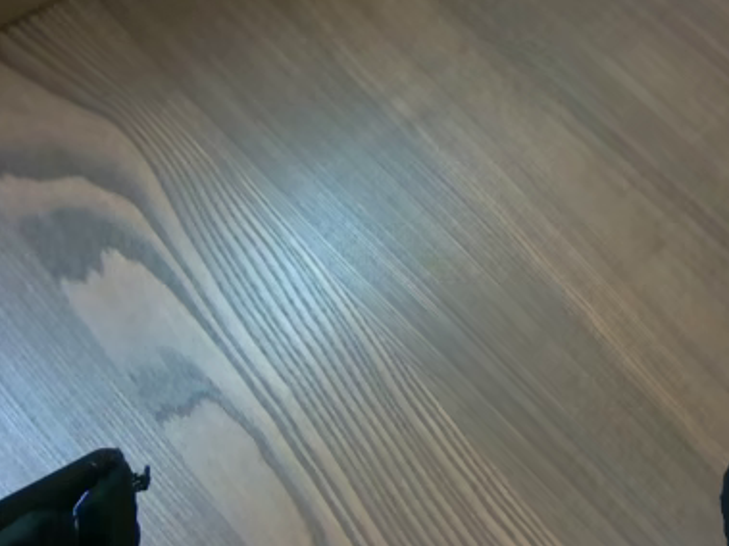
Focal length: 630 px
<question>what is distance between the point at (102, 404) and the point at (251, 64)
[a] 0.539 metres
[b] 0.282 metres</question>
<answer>[b] 0.282 metres</answer>
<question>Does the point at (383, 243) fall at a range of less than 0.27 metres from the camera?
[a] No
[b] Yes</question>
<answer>[a] No</answer>
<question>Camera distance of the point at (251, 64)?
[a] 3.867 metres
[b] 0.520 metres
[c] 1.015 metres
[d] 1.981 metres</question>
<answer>[b] 0.520 metres</answer>
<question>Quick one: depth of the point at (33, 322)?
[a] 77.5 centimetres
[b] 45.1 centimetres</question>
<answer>[b] 45.1 centimetres</answer>
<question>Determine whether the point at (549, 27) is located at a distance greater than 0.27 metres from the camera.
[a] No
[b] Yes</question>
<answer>[b] Yes</answer>
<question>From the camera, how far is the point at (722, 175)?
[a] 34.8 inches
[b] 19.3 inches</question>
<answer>[b] 19.3 inches</answer>
